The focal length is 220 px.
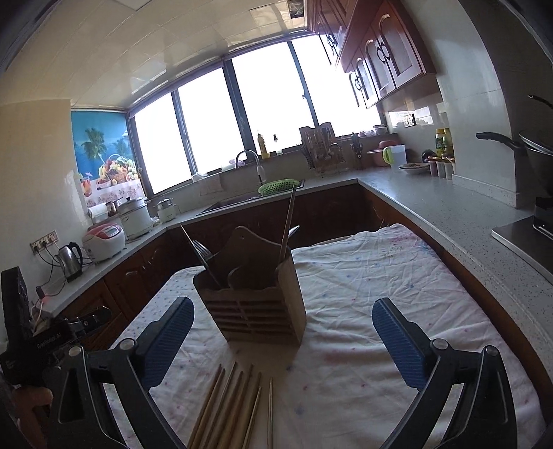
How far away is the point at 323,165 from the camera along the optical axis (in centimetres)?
159.8

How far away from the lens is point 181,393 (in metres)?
0.236

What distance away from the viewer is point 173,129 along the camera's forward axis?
2035 mm

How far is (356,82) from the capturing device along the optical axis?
4.453ft

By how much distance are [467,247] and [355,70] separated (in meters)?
1.570

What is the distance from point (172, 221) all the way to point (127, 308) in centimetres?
85.6

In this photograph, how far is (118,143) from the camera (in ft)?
5.969

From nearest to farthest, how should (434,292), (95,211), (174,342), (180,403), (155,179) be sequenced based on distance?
(174,342)
(180,403)
(434,292)
(95,211)
(155,179)

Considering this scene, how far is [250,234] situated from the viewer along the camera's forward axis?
1.084ft

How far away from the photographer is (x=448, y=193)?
1.893 feet

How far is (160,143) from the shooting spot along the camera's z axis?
210.1 centimetres

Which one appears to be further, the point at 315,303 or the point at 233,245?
the point at 315,303

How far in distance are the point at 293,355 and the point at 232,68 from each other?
2.366 meters

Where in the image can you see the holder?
[256, 311]

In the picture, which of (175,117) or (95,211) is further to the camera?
(175,117)

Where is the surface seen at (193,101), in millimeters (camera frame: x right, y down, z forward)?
(-883, -1322, 1936)

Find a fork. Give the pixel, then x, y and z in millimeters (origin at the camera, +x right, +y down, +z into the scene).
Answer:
(201, 251), at (-128, 45, 355)

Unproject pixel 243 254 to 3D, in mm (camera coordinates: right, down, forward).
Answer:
(-51, 47, 340)

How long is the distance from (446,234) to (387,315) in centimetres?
41.3

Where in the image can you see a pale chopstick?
(288, 223)
